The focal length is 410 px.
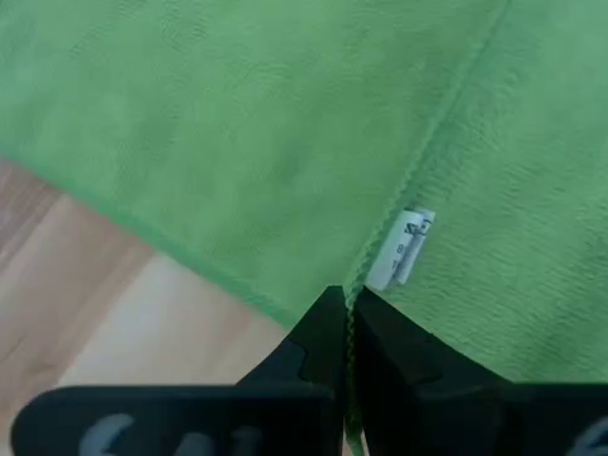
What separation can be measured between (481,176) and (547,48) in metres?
0.048

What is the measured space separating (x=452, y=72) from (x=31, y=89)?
0.516 ft

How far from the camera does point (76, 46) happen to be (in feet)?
0.512

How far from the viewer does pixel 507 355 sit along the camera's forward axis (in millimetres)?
131

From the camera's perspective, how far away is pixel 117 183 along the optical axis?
0.152 metres

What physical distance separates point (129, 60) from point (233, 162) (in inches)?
2.23

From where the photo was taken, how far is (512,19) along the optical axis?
5.35 inches

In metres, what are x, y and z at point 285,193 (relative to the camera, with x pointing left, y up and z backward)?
(0.006, 0.012, -0.144)

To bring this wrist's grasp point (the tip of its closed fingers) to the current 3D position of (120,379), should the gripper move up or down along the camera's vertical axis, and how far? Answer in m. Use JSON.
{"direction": "down", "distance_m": 0.036}

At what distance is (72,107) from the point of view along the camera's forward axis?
0.155 meters

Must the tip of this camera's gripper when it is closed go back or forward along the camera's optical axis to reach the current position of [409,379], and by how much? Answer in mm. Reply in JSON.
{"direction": "back", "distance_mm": 50}

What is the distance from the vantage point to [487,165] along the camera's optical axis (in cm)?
13.6

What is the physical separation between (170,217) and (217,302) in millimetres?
35

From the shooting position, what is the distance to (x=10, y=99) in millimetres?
159

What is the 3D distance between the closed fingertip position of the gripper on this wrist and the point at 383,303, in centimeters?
1.9

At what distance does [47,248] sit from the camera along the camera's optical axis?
156 millimetres

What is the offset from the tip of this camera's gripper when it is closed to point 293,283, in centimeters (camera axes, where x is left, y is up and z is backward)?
(1.4, 0.1, -3.4)

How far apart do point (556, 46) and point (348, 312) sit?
117mm

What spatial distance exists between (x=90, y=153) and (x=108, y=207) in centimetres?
2.1

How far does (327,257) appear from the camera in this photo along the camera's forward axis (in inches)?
5.60

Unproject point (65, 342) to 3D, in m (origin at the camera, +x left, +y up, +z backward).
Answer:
(0.090, -0.043, -0.154)

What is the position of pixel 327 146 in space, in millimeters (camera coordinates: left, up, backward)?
(-8, 28, -143)
